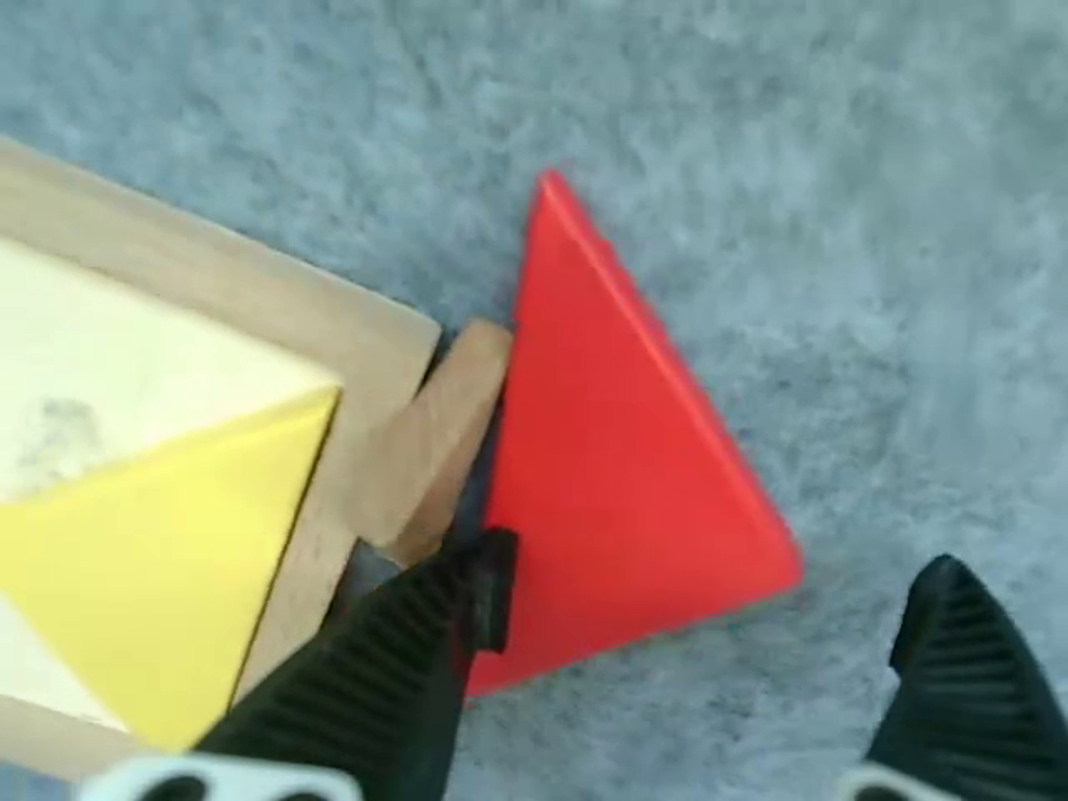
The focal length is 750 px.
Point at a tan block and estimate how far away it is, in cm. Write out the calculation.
Position in the image: (443, 436)
Endpoints: (384, 548), (474, 320)
Span in the image = √((474 - 384)² + (548 - 320)²) = 245 px
Real span ≈ 3.4 cm
Depth = focal length · real span / span in the image = 750 · 3.4 / 245 = 10.4 cm
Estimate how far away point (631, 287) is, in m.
0.092
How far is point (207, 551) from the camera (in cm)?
11.0
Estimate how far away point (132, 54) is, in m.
0.083
